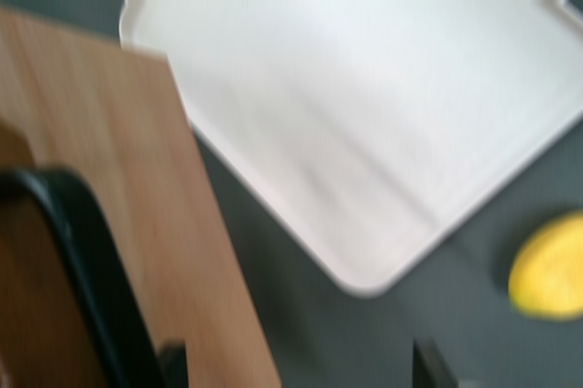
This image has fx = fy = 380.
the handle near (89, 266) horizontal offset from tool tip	5 cm left
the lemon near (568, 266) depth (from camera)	25 cm
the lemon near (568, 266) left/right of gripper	right
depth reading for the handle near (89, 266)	10 cm
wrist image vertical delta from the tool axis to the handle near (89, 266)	5 cm up
